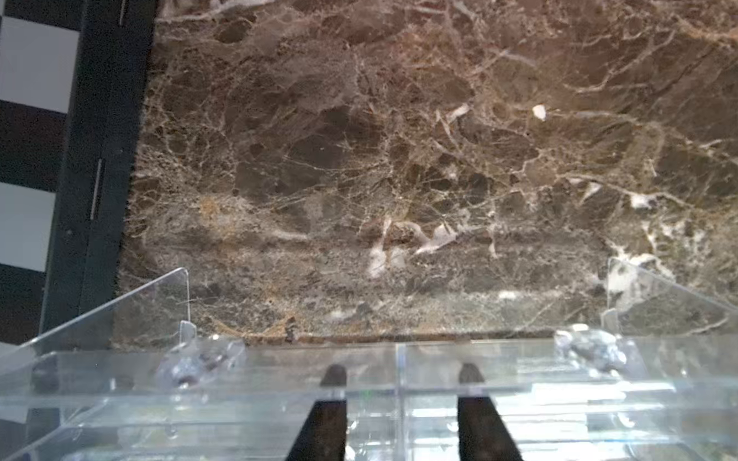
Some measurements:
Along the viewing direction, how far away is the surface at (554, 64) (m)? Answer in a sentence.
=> From where the picture was taken, the surface at (554, 64) is about 0.155 m away.
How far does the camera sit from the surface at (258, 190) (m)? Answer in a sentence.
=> Along the camera's viewing axis, the surface at (258, 190) is 0.177 m out.
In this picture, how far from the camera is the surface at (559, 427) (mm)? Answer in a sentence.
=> Relative to the camera, the surface at (559, 427) sits at a depth of 86 mm.
